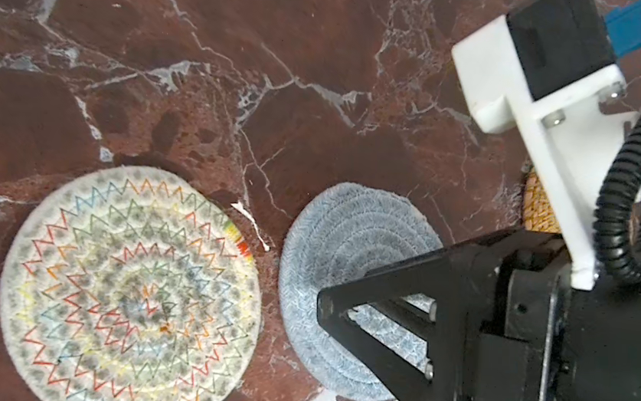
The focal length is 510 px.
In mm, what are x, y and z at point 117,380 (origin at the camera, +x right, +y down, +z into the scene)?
(-84, 71, 207)

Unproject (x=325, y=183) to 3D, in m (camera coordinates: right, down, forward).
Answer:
(0.003, -0.006, 0.275)

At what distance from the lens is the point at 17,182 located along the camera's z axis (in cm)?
21.2

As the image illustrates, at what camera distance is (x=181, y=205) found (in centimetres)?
23.3

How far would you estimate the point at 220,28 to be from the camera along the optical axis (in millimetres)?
264

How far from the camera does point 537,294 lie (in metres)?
0.148

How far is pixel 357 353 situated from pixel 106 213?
0.118 meters

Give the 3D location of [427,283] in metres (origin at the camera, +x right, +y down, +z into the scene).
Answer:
(0.038, 0.028, 0.180)

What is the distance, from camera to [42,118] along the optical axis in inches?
8.70

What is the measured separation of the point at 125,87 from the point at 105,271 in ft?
0.253

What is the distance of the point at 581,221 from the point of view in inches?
6.50

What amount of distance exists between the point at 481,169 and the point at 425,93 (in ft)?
0.185

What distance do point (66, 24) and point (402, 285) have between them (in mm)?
174

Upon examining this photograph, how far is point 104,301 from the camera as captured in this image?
0.694 ft

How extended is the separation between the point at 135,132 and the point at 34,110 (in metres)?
0.040

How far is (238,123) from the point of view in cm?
25.9

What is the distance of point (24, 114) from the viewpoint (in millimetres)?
218

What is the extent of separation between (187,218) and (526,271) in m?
0.146
